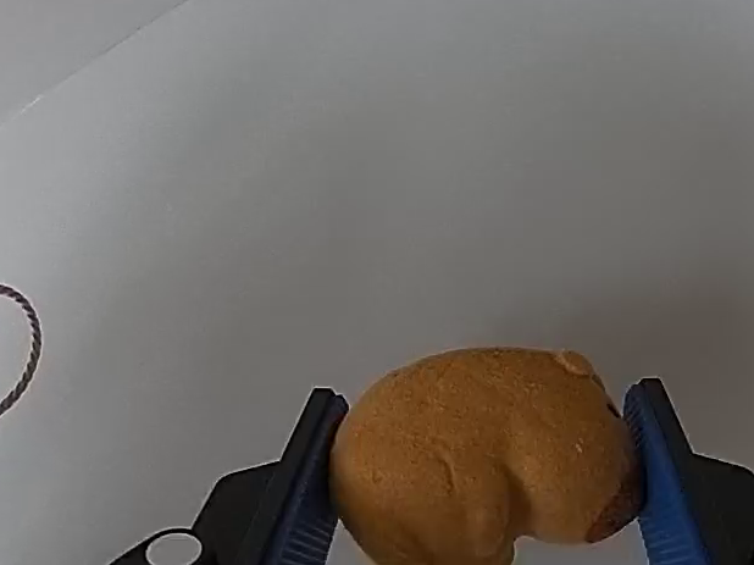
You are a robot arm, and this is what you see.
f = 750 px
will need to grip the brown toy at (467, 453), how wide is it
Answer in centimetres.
It measures about 4.2 centimetres.

